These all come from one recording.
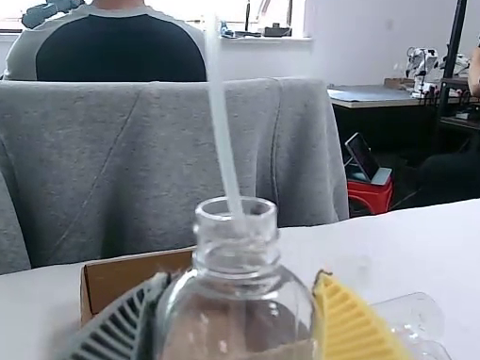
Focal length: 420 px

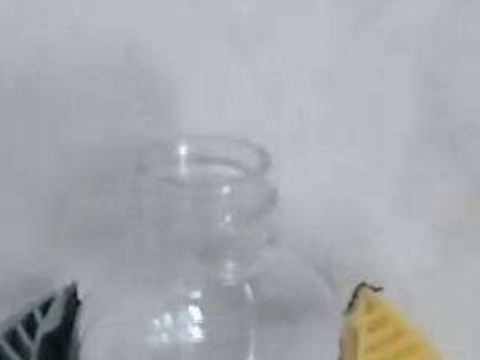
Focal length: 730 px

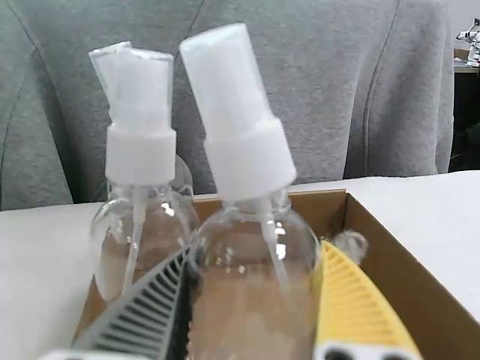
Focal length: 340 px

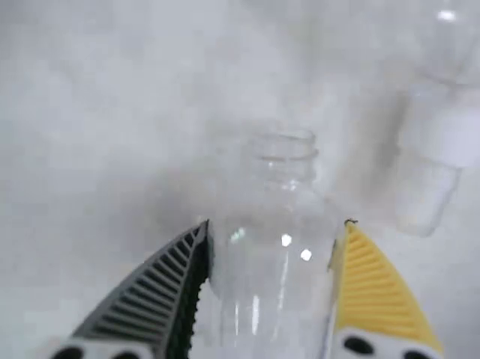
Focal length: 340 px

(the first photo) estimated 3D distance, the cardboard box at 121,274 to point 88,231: 17 cm
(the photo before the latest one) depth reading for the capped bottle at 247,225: 10 cm
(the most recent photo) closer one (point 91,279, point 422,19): Point 422,19
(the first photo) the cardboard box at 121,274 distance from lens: 39 cm
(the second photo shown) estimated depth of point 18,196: 13 cm
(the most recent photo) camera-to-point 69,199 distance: 13 cm
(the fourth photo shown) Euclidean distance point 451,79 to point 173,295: 11 cm
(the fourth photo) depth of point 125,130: 12 cm
